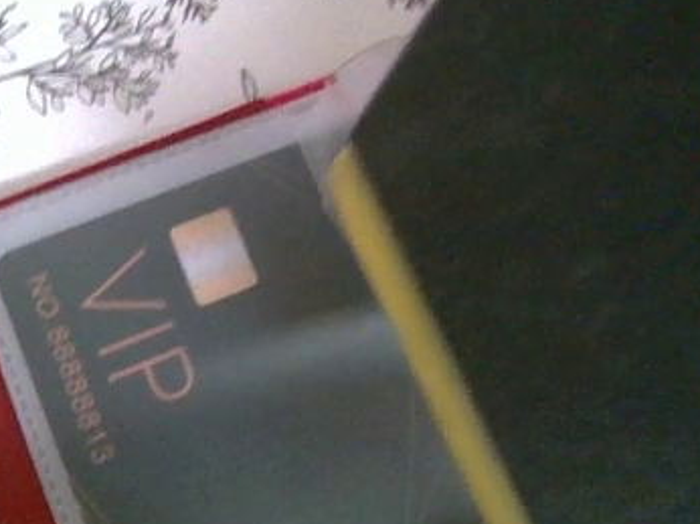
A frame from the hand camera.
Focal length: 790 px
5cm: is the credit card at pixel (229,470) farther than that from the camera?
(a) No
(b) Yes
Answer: (b) Yes
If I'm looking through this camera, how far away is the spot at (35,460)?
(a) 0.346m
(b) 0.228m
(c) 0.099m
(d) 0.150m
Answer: (c) 0.099m
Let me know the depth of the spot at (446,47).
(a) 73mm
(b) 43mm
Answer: (b) 43mm
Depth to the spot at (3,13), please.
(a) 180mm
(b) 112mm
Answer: (b) 112mm
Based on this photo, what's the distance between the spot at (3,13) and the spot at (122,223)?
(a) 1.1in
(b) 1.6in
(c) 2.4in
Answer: (b) 1.6in
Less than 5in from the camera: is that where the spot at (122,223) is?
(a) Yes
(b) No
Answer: (a) Yes
